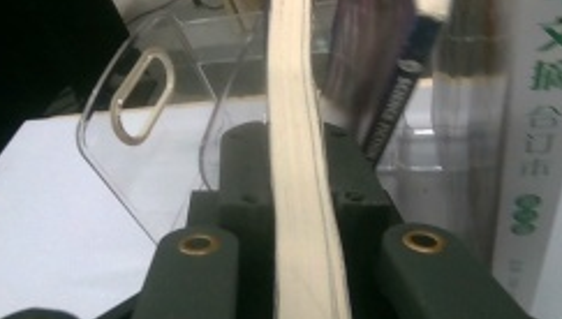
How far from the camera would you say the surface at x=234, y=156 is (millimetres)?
~92 millimetres
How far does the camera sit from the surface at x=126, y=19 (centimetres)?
~220.6 centimetres
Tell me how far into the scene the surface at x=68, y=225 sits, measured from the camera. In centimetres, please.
~45.6 centimetres
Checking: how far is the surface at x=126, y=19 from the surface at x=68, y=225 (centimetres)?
~195.2 centimetres
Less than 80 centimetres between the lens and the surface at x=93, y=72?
No
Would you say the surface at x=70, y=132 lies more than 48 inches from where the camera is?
No
